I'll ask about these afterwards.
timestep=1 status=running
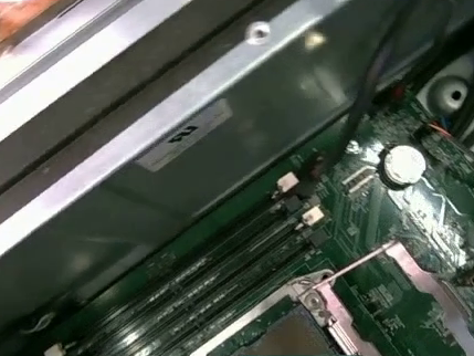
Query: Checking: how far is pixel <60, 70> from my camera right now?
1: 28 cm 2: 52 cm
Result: 1
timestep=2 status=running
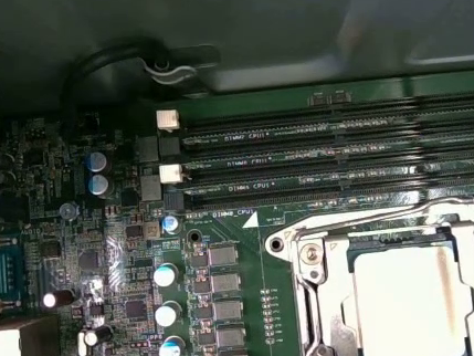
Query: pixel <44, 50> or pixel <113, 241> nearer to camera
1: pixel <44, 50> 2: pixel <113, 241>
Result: 1
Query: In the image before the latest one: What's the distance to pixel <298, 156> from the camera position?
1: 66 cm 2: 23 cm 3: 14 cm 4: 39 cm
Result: 2
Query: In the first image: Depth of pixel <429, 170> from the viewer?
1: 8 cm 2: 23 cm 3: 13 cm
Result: 2
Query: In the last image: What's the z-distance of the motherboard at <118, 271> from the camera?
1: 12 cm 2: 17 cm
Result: 2
